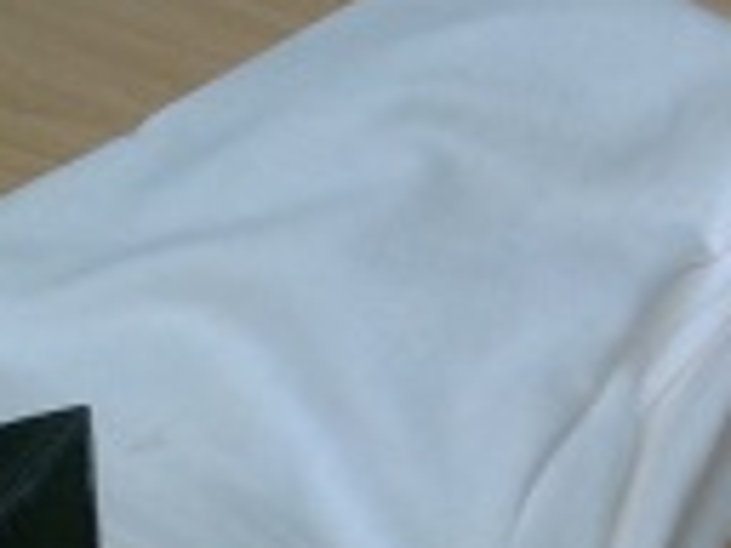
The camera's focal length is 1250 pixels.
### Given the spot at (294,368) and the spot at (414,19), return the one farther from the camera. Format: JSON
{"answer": "spot at (414,19)"}

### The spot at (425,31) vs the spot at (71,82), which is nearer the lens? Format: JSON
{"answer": "spot at (425,31)"}

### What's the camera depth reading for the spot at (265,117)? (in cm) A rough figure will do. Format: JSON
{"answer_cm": 26}

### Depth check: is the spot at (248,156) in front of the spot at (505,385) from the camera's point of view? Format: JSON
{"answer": false}

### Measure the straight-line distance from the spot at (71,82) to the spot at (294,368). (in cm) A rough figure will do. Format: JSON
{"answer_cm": 17}

